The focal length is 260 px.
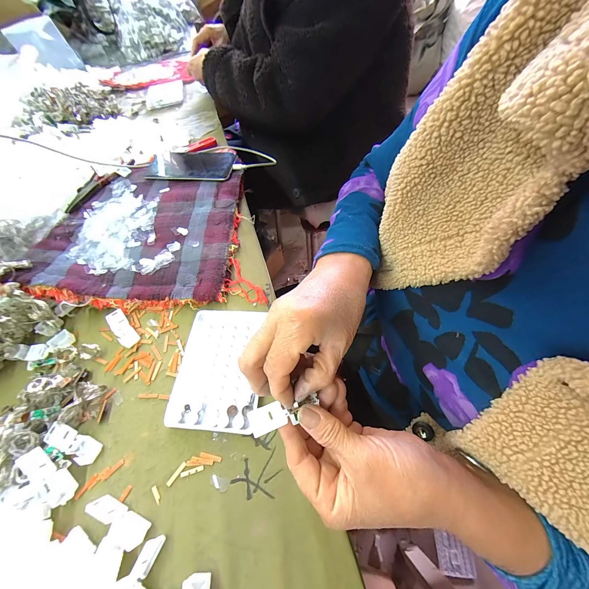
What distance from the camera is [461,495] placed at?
0.168 meters

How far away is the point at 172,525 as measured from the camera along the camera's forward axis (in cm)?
21.9

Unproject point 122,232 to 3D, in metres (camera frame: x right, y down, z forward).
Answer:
(-0.262, -0.095, 0.391)

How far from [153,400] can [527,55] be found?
40.1 centimetres

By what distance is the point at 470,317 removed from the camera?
0.213 metres

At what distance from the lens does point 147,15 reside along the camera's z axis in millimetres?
1005

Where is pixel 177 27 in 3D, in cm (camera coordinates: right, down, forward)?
(-44.7, -101.9, 97.7)

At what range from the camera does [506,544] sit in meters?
0.165

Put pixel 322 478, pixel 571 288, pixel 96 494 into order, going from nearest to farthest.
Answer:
1. pixel 571 288
2. pixel 322 478
3. pixel 96 494

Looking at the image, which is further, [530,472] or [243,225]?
[243,225]

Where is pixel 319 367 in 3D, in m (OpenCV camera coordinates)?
(0.019, 0.055, 0.195)

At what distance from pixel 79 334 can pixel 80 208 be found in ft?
0.809

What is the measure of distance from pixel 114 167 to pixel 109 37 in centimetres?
105.8

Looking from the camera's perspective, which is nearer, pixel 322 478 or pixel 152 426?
pixel 322 478

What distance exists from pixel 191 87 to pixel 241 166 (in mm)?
500

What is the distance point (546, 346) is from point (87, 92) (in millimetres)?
1069

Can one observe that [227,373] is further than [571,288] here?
Yes

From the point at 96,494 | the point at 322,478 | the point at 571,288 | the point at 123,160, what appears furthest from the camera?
the point at 123,160

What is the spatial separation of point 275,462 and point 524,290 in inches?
9.62

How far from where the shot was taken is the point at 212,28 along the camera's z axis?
0.650 metres

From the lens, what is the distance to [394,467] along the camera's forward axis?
0.550 ft

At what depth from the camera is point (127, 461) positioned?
0.814 feet

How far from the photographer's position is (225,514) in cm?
21.9
